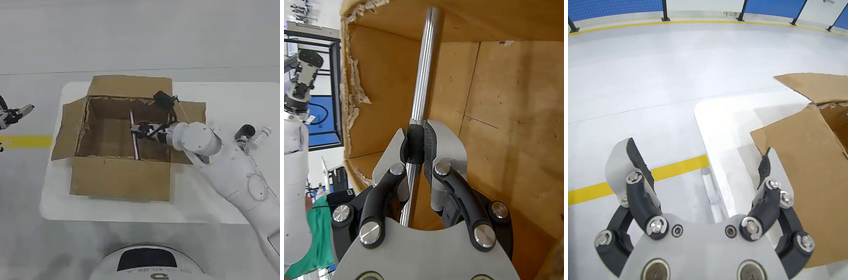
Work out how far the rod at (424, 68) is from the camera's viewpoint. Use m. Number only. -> 0.116
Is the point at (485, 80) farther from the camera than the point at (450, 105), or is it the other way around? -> point at (450, 105)
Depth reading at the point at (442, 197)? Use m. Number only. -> 0.090
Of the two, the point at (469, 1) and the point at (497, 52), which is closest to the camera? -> point at (469, 1)
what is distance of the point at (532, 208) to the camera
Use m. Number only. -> 0.190
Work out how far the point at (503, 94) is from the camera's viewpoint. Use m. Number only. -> 0.198
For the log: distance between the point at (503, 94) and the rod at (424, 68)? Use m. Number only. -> 0.133
